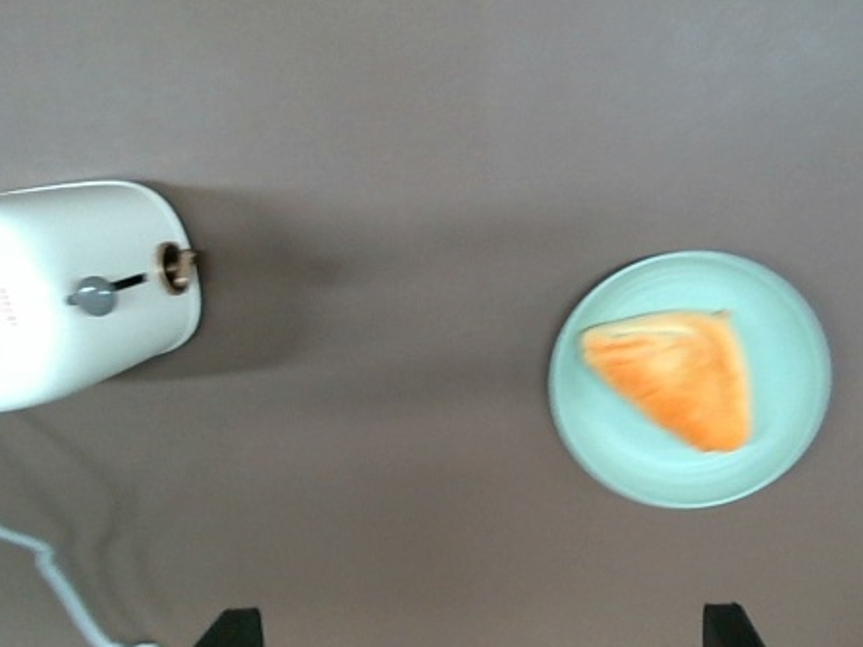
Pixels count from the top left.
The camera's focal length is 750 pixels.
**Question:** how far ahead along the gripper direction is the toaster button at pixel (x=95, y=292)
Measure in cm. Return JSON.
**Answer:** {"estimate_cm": 29.5}

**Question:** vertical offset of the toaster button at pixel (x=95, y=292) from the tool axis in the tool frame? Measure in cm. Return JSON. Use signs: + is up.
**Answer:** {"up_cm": 4.7}

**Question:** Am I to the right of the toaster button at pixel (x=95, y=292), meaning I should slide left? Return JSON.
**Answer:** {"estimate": true}

